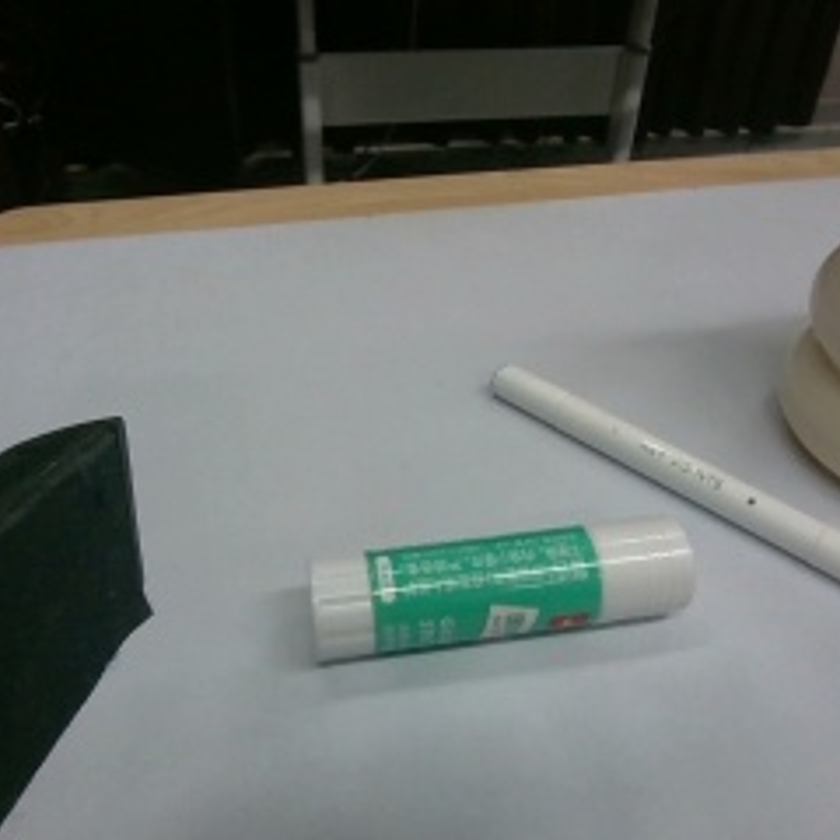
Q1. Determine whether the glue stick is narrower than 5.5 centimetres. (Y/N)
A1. Y

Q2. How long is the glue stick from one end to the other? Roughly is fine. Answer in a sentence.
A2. It measures roughly 9 centimetres.

